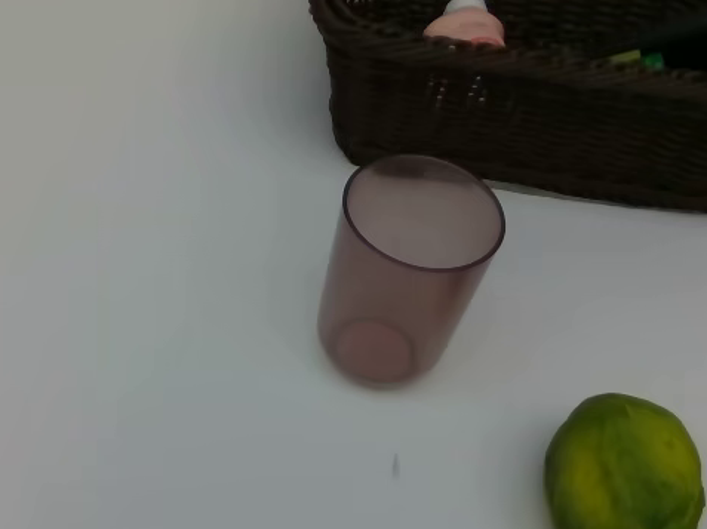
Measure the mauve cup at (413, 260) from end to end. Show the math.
Actual size: about 10.6 cm
Edge pixels: (388, 385), (435, 159)
Size in pixels = sqrt((435 - 388)^2 + (385 - 159)^2) = 231 px
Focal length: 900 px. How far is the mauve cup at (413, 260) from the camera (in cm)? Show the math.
Distance from the camera = focal length * actual size / size in pixels = 900 * 10.6 / 231 = 41.3 cm
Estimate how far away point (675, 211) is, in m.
0.53
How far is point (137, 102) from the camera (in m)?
0.54
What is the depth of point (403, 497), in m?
0.40
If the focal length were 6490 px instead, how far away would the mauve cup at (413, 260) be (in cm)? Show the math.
Distance from the camera = focal length * actual size / size in pixels = 6490 * 10.6 / 231 = 297.8 cm
